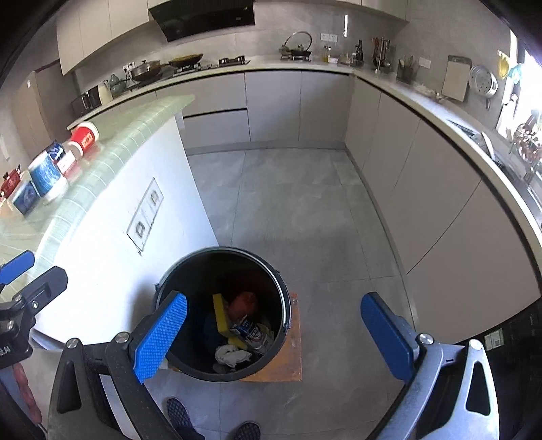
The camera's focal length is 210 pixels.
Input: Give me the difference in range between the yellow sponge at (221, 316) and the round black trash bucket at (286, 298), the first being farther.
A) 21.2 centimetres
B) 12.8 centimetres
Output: B
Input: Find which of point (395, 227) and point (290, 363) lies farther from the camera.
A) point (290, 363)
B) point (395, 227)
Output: B
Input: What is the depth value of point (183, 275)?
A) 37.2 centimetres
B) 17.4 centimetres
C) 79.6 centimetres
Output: A
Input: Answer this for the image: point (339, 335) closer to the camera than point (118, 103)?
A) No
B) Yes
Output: B
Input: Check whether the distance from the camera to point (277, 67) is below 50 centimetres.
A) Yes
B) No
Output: B
